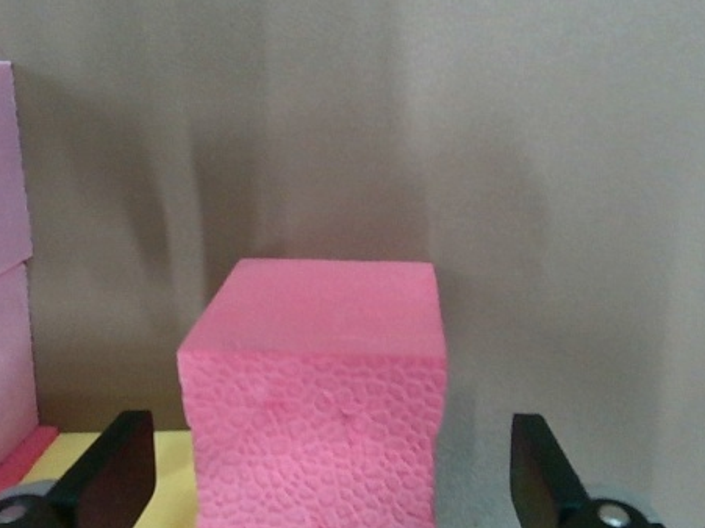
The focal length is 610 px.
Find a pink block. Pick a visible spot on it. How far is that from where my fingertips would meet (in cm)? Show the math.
Where the fingertips would meet: pixel (332, 447), depth ≈ 16.4 cm
Pink block: pixel (310, 416), depth ≈ 13.1 cm
Forward = object depth - fingertip depth = 13.1 - 16.4 = -3.3 cm
Right of the fingertips ≈ -0.3 cm
Down from the fingertips ≈ -2.0 cm
Distance = √(forward² + right² + down²) = √((-3.3)² + (-0.3)² + (-2.0)²) = 3.9 cm
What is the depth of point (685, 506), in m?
0.21
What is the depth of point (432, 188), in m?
0.18
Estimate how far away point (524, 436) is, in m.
0.14
